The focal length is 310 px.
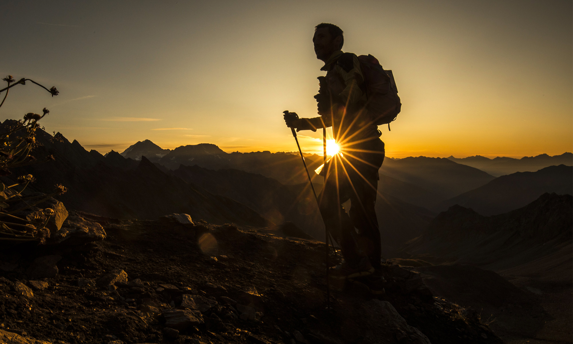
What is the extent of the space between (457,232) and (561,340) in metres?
60.1

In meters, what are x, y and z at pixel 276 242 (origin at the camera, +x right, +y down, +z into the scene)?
(-0.16, 1.17, 5.11)

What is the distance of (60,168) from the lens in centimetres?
3425

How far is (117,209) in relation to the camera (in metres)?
32.0

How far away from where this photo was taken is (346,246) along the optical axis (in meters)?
3.45

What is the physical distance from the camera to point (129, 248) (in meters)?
3.44

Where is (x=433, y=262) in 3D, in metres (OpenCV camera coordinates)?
(21.97, 13.55, 46.12)

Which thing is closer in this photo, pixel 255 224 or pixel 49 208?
pixel 49 208

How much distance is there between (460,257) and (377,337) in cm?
5518

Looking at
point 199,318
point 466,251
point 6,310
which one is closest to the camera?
point 6,310

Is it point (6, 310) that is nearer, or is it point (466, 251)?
point (6, 310)

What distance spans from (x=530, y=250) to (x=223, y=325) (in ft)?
171

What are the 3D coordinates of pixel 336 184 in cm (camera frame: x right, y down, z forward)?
(55, 14, 340)

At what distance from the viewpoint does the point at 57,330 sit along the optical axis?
1762 millimetres

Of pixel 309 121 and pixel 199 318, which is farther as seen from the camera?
pixel 309 121

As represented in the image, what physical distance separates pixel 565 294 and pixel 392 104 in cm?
2707

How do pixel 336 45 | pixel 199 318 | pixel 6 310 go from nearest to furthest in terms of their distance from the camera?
1. pixel 6 310
2. pixel 199 318
3. pixel 336 45

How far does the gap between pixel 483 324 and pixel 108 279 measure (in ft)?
14.4

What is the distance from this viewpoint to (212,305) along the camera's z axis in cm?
250

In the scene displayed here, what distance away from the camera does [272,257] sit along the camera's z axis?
14.1 ft

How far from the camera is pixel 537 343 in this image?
552 cm

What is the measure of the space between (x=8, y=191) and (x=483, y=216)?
6837cm

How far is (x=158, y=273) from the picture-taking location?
2.93 metres
